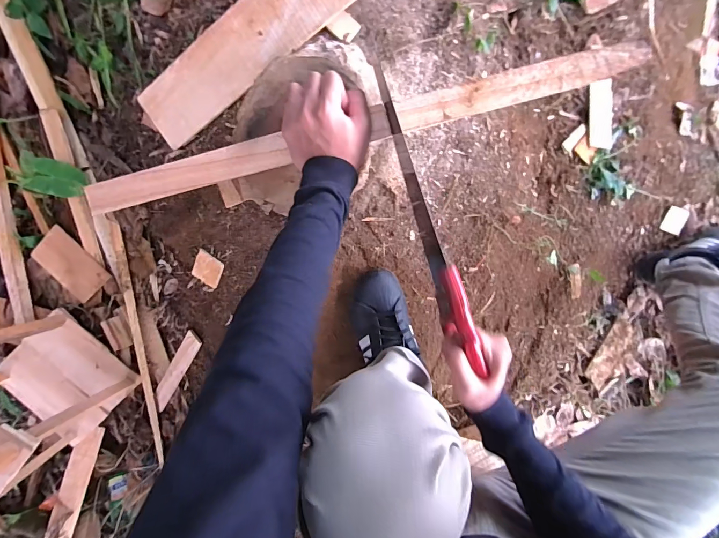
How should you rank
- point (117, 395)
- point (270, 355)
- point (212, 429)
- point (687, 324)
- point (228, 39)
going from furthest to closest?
point (117, 395) → point (687, 324) → point (228, 39) → point (270, 355) → point (212, 429)

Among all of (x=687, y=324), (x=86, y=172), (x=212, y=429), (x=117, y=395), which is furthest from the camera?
(x=117, y=395)

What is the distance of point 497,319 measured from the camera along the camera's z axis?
76.6 cm

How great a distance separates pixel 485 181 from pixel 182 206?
0.552 meters

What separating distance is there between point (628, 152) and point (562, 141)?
0.572 ft

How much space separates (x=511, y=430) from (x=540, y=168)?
1.735ft

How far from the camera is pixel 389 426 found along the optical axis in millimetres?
233

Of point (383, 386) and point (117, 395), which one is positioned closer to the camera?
point (383, 386)

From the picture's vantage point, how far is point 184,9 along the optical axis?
0.588 meters

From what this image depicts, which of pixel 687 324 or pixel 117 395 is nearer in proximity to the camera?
pixel 687 324

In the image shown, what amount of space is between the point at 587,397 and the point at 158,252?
39.41 inches

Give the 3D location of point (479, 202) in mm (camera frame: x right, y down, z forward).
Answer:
(216, -121, 660)

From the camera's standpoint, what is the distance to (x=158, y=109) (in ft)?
2.046

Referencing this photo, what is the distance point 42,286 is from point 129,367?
0.894 ft

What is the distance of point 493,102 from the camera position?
43.7cm

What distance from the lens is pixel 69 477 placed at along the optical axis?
834 millimetres

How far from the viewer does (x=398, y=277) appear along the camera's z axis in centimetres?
66.4

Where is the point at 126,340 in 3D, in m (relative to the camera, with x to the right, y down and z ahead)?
(-0.532, 0.163, 0.835)

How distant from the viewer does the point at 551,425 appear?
2.649ft

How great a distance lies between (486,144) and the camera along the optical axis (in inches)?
25.69

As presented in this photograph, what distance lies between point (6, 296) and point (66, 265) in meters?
0.154

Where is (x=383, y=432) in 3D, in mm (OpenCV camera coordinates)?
(15, 103, 231)
